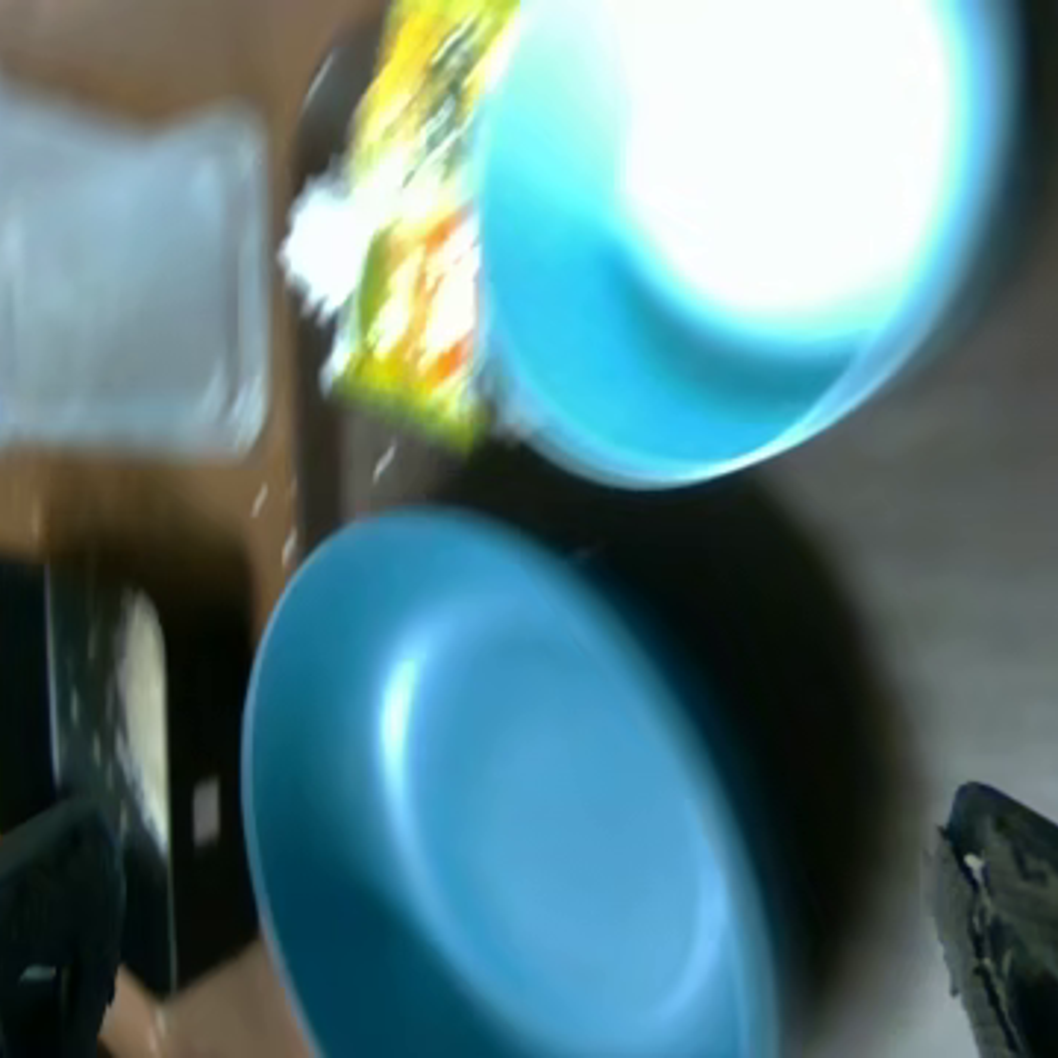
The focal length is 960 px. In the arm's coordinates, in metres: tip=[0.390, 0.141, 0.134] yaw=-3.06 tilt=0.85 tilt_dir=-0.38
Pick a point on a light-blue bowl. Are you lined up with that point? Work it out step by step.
Light-blue bowl: pixel (659, 386)
Spot straight below the gripper: (1012, 656)
Gap right in the image ~ -0.080 m
Gap up in the image ~ 0.057 m
Image right, in the arm's axes = (cos(yaw), sin(yaw)) = (cos(-3.06), sin(-3.06)) = (-0.997, -0.082)
Image up, in the arm's axes = (-sin(yaw), cos(yaw)) = (0.082, -0.997)
Move = gap right * image right + gap up * image up = -0.080 * (-0.997, -0.082) + 0.057 * (0.082, -0.997) = (0.084, -0.050) m
Target = tip + move = (0.390, 0.141) + (0.084, -0.050) = (0.474, 0.091) m
Distance to move = sqrt(0.084**2 + (-0.050)**2) = 0.098 m
Lined up (within 0.02 m)? 0.098 >= 0.02, so no
